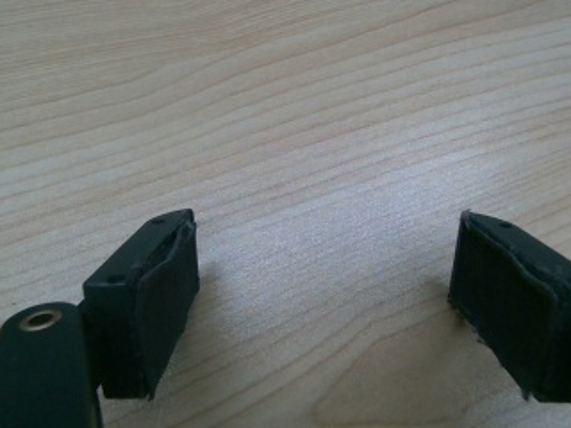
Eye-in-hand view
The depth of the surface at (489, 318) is 8.0 centimeters.
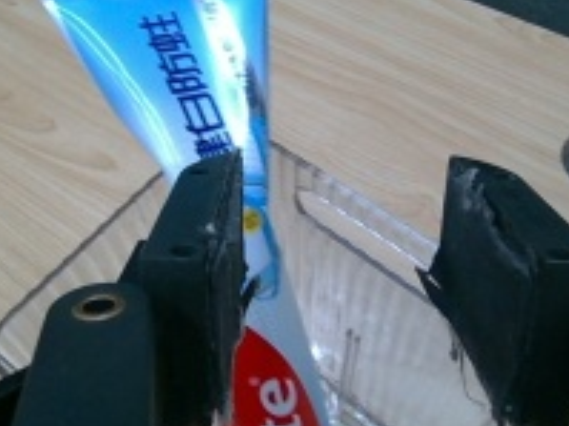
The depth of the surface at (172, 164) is 13.9 centimeters.
